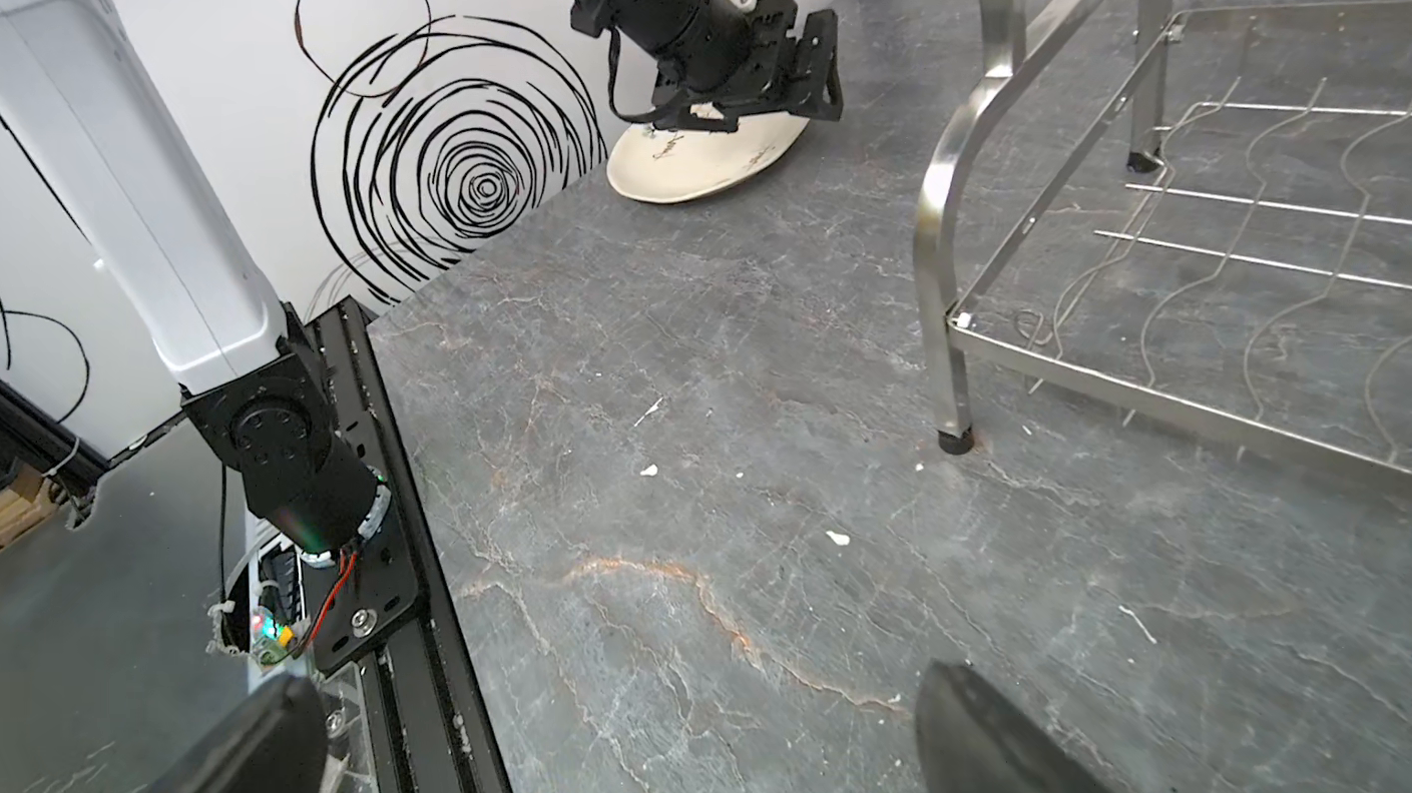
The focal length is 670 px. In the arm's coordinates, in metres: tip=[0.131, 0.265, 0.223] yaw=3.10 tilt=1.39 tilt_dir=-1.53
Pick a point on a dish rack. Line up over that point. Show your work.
Dish rack: at (1331, 285)
Going straight down, the gripper lands: below the picture
Offset right in the picture ≈ 0.281 m
Offset up in the picture ≈ 0.214 m
Picture right, in the arm's axes = (cos(yaw), sin(yaw)) = (cos(3.10), sin(3.10)) = (-0.999, 0.042)
Picture up, in the arm's axes = (-sin(yaw), cos(yaw)) = (-0.042, -0.999)
Move = offset right × picture right + offset up × picture up = 0.281 × (-0.999, 0.042) + 0.214 × (-0.042, -0.999) = (-0.290, -0.202) m
Target = tip + move = (0.131, 0.265) + (-0.290, -0.202) = (-0.159, 0.063) m
Length of the move = √((-0.290)² + (-0.202)²) = 0.353 m
Already lined up (within 0.02 m)? 0.353 ≥ 0.02, so no
